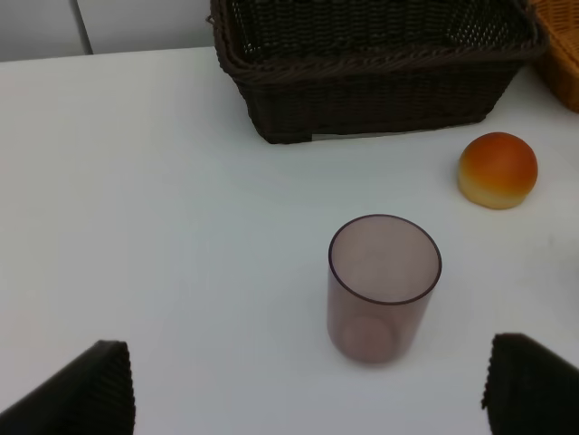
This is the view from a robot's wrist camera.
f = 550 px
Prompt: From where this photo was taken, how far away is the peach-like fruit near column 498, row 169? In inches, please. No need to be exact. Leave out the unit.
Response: 18

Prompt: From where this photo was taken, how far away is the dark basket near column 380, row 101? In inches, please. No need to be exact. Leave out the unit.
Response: 20

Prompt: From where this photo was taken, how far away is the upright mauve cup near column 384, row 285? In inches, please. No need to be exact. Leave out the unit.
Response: 16

